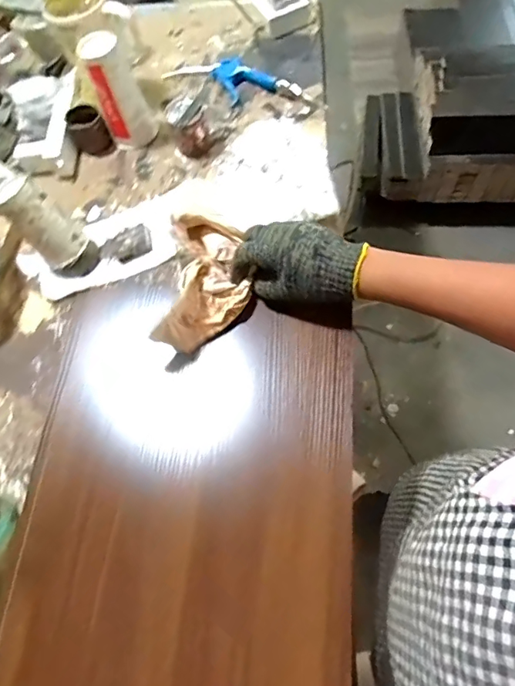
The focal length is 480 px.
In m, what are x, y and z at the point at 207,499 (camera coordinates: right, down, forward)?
(-0.055, 0.169, 0.519)

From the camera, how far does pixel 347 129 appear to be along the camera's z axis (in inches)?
77.01

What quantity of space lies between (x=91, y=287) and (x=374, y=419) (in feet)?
3.31

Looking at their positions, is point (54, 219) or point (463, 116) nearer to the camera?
point (54, 219)

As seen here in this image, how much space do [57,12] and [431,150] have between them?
1.18 meters

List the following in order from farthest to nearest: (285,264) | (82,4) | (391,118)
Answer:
(391,118), (82,4), (285,264)

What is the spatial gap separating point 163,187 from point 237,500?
1.838 feet

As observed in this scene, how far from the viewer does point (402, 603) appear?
339 millimetres

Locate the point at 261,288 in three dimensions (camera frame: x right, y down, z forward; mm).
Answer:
(5, -61, 540)

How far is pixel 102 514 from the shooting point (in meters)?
0.50

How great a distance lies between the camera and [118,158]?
869 mm

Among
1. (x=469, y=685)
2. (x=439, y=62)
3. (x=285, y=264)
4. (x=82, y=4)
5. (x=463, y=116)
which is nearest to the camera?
(x=469, y=685)

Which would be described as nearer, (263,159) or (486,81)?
(263,159)

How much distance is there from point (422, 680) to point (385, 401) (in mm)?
1236

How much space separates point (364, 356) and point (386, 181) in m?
0.63

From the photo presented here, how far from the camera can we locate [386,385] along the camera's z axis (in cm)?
152.1

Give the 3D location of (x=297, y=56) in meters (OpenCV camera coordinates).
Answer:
(0.082, -0.582, 0.975)

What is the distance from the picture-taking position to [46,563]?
467mm

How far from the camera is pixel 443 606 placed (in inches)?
11.05

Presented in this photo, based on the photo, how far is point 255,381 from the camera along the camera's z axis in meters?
0.59

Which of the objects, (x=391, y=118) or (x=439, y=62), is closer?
(x=439, y=62)

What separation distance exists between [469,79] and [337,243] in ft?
4.31

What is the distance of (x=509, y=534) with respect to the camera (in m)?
0.25
